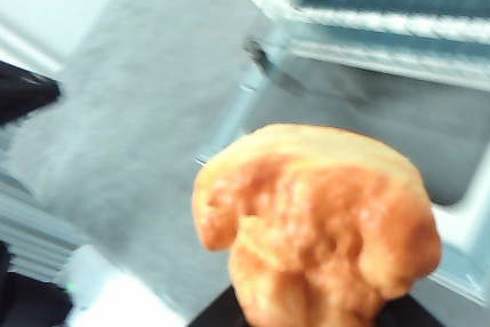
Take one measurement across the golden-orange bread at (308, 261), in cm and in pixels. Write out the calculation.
True size ≈ 3.7 cm
Edges: (239, 301), (427, 195)
Apparent size = √((427 - 239)² + (301 - 195)²) = 216 px
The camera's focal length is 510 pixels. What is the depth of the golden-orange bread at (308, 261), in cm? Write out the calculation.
Depth = focal length · true size / apparent size = 510 · 3.7 / 216 = 8.7 cm
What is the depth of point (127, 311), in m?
0.497
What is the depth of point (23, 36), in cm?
144.5
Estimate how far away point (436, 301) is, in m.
0.342
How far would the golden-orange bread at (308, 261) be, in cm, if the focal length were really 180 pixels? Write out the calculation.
Depth = focal length · true size / apparent size = 180 · 3.7 / 216 = 3.1 cm
